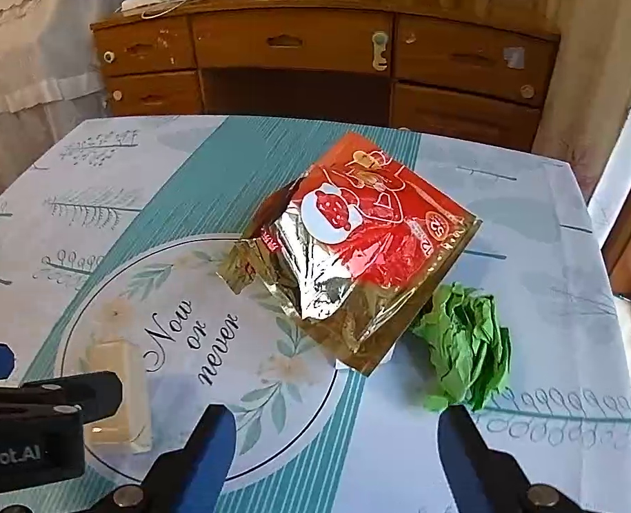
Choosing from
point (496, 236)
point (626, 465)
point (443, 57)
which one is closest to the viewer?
point (626, 465)

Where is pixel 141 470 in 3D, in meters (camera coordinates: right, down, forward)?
(-0.095, 0.112, 0.193)

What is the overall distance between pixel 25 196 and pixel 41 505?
1.188 ft

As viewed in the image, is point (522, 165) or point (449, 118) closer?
point (522, 165)

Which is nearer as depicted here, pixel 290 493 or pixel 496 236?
pixel 290 493

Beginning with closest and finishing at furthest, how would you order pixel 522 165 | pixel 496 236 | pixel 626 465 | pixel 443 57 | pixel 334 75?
pixel 626 465 < pixel 496 236 < pixel 522 165 < pixel 443 57 < pixel 334 75

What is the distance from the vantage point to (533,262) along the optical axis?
29.7cm

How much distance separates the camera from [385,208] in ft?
0.81

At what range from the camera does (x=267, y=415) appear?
21.8cm

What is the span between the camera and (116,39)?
1.00 metres

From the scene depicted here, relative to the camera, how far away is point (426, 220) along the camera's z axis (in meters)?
0.26

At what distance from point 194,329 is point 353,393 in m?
0.11

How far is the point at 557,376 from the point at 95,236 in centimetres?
37.5

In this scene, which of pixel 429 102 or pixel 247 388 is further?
pixel 429 102

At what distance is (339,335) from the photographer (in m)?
0.20

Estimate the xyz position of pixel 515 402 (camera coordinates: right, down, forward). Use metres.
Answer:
(0.115, 0.082, 0.214)

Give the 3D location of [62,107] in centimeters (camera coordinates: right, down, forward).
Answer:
(-80.6, -49.0, 112.4)

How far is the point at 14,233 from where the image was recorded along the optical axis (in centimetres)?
35.8

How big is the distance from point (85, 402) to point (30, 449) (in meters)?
0.06

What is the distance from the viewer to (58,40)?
39.88 inches

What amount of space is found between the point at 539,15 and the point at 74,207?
3.499ft

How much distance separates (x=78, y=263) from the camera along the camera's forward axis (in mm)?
316

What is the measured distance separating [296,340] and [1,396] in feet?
0.57
